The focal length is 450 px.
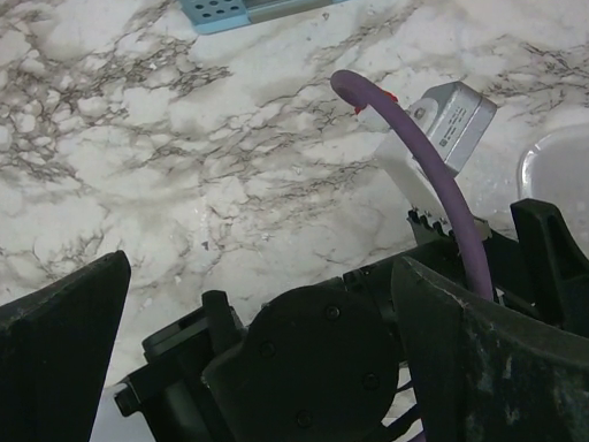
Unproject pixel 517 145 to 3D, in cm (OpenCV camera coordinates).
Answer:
(18.2, -6.2, 37.3)

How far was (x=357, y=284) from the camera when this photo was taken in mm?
242

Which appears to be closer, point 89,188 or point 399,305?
point 399,305

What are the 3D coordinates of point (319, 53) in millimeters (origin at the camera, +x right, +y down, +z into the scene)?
(23, -156, 417)

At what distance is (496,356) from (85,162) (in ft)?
1.597

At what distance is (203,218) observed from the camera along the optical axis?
0.442 m

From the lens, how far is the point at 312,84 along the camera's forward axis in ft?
1.372

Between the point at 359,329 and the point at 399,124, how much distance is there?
0.080 metres

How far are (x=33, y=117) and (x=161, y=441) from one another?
43.4cm

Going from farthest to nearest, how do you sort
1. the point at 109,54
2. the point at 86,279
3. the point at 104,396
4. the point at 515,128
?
the point at 109,54, the point at 515,128, the point at 104,396, the point at 86,279

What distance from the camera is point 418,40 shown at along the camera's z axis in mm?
395

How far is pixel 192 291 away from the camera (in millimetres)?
443

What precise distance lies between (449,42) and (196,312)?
0.311 m

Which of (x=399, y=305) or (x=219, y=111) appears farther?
(x=219, y=111)

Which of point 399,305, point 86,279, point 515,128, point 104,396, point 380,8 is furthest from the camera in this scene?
point 380,8

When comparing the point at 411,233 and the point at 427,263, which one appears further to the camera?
the point at 411,233

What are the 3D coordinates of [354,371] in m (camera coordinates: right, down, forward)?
(0.021, 0.053, 0.162)

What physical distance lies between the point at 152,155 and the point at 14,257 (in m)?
0.210

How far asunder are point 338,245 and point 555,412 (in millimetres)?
344

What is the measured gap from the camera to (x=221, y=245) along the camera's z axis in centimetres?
43.7

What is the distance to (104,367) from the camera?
0.425 feet

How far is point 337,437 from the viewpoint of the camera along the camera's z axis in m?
0.160

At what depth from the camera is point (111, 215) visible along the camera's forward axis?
1.542 ft
